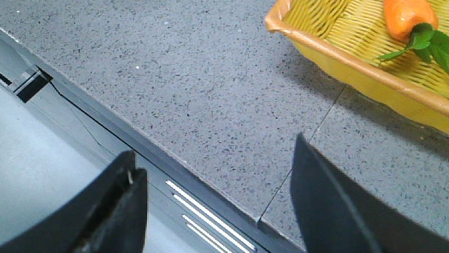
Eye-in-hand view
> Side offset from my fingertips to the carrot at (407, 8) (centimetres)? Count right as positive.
+17.2
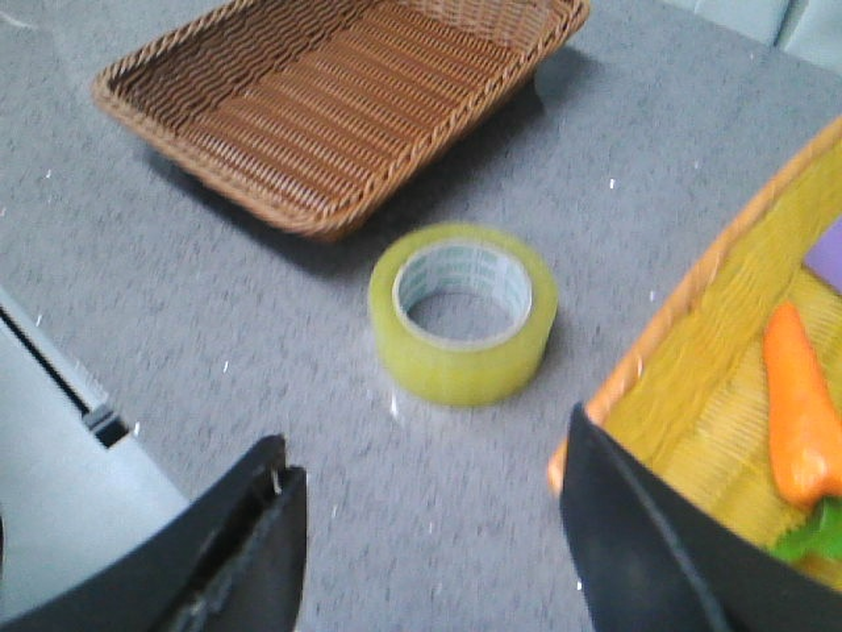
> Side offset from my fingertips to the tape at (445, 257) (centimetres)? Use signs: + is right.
+1.3
